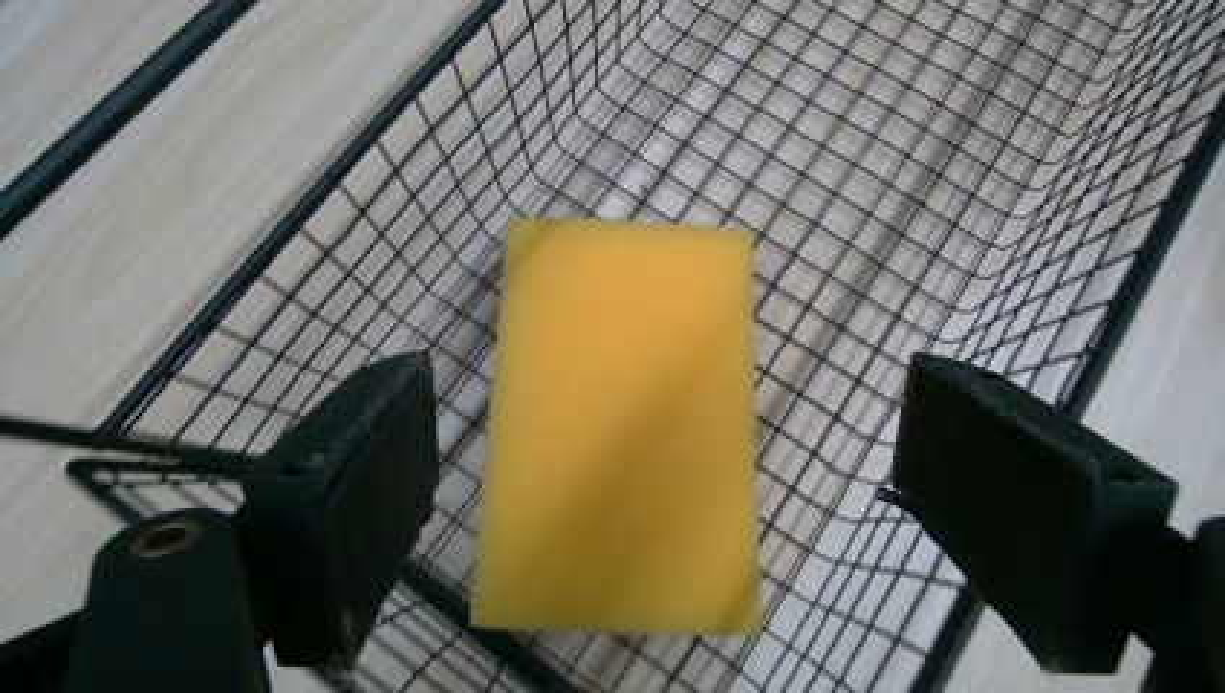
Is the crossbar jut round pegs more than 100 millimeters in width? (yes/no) crossbar jut round pegs not found
